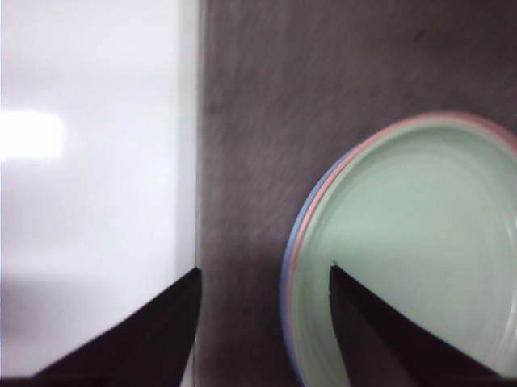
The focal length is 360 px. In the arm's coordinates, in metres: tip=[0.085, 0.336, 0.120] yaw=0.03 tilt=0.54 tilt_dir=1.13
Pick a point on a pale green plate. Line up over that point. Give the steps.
Pale green plate: pixel (417, 217)
Going straight down, the gripper lands at: (221, 257)
Error right in the picture ≈ 0.131 m
Error up in the picture ≈ 0.027 m
Picture right, in the arm's axes = (cos(yaw), sin(yaw)) = (cos(0.03), sin(0.03)) = (1.000, 0.030)
Picture up, in the arm's axes = (-sin(yaw), cos(yaw)) = (-0.030, 1.000)
Move = error right × picture right + error up × picture up = 0.131 × (1.000, 0.030) + 0.027 × (-0.030, 1.000) = (0.130, 0.031) m
Target = tip + move = (0.085, 0.336) + (0.130, 0.031) = (0.215, 0.367) m
Length of the move = √(0.130² + 0.031²) = 0.134 m
Lined up to begin with (within 0.02 m)? 0.134 ≥ 0.02, so no
